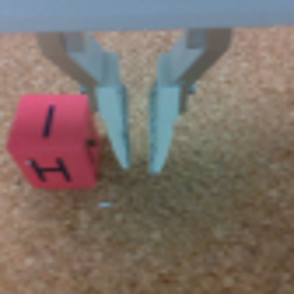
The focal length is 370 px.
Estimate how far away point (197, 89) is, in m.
0.230
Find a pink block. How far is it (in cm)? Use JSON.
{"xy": [54, 141], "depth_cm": 16.7}
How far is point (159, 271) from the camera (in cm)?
16.7
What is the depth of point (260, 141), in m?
0.205
